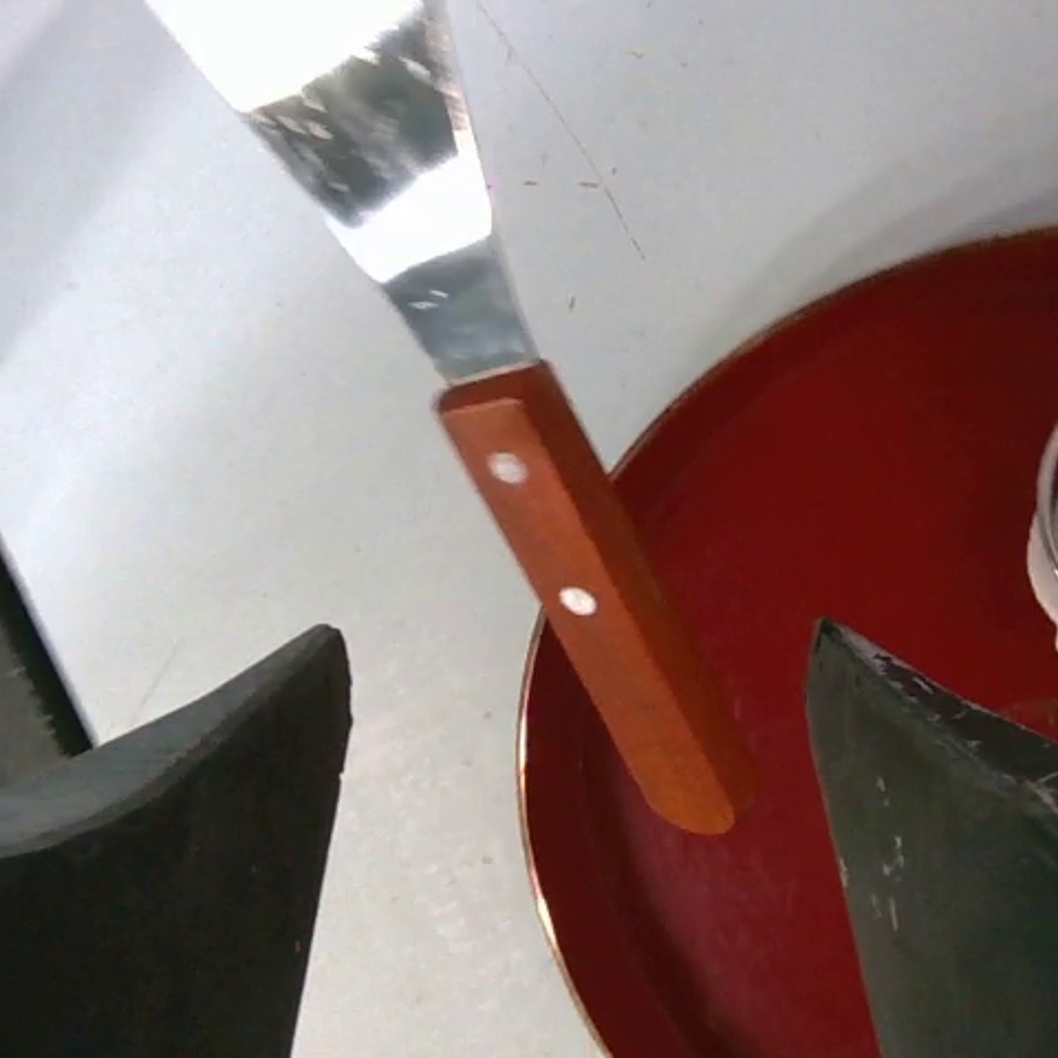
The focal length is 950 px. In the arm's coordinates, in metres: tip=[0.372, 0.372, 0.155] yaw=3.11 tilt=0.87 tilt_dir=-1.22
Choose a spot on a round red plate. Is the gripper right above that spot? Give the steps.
Round red plate: pixel (832, 474)
Where the gripper would land: (631, 617)
Error right in the image ≈ 0.017 m
Error up in the image ≈ 0.023 m
Image right, in the arm's axes = (cos(yaw), sin(yaw)) = (cos(3.11), sin(3.11)) = (-1.000, 0.032)
Image up, in the arm's axes = (-sin(yaw), cos(yaw)) = (-0.032, -1.000)
Move = error right · image right + error up · image up = 0.017 · (-1.000, 0.032) + 0.023 · (-0.032, -1.000) = (-0.018, -0.022) m
Target = tip + move = (0.372, 0.372) + (-0.018, -0.022) = (0.354, 0.350) m
Length of the move = √((-0.018)² + (-0.022)²) = 0.028 m
Lined up (within 0.02 m)? 0.028 ≥ 0.02, so no
